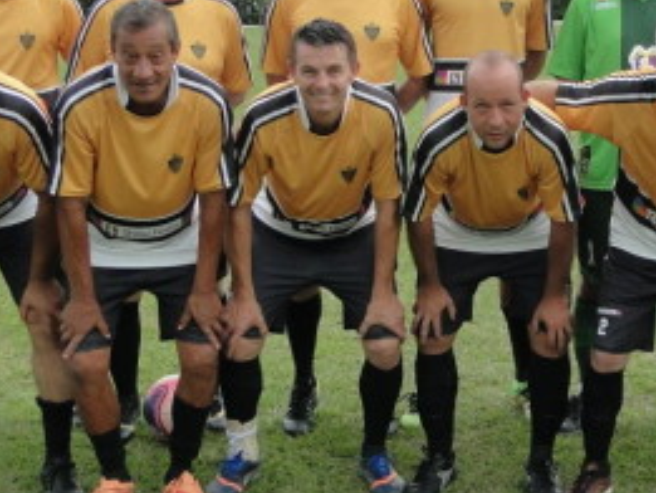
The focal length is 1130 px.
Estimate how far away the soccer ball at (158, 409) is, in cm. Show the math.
Edge pixels: (167, 374), (160, 437)
Physical size: about 25.5 cm
Apparent size = sqrt((167 - 160)^2 + (437 - 374)^2) = 63 px
Distance = focal length * physical size / apparent size = 1130 * 25.5 / 63 = 457.4 cm
